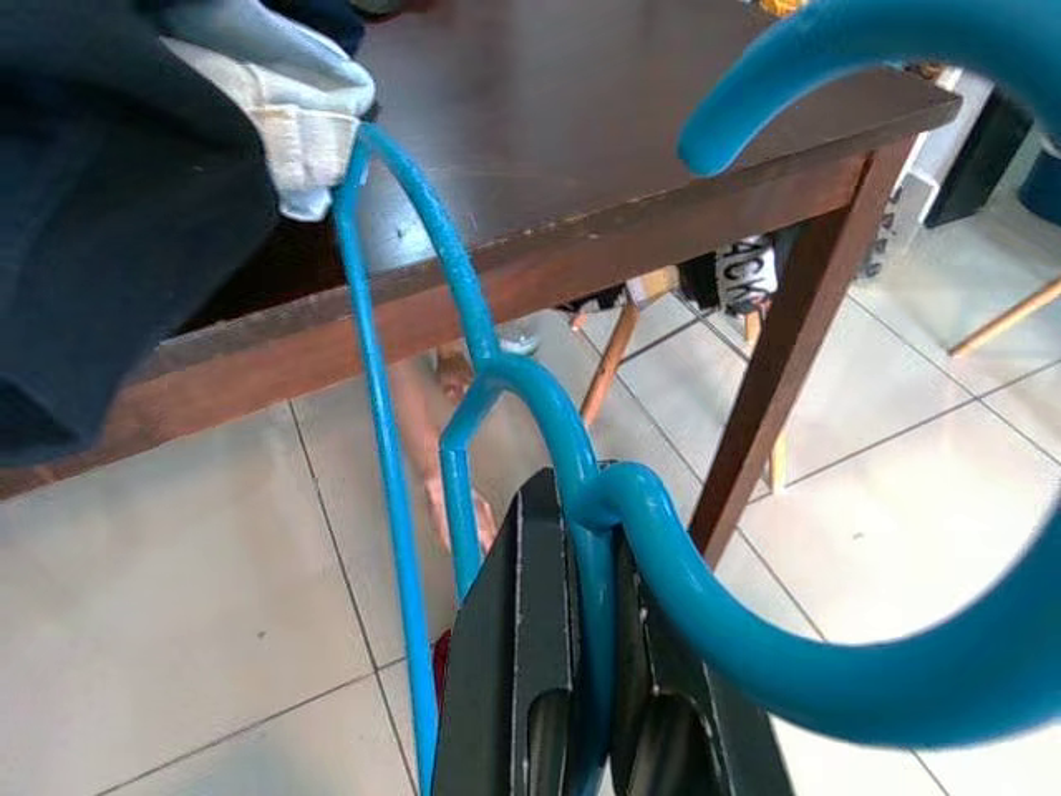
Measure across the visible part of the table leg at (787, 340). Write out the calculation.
True size: about 5.5 cm
Endpoints: (762, 329), (816, 354)
Size in pixels = sqrt((816 - 762)^2 + (354 - 329)^2) = 60 px
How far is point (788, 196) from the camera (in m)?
0.461
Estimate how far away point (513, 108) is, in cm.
45.0
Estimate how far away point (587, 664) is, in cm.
7.6
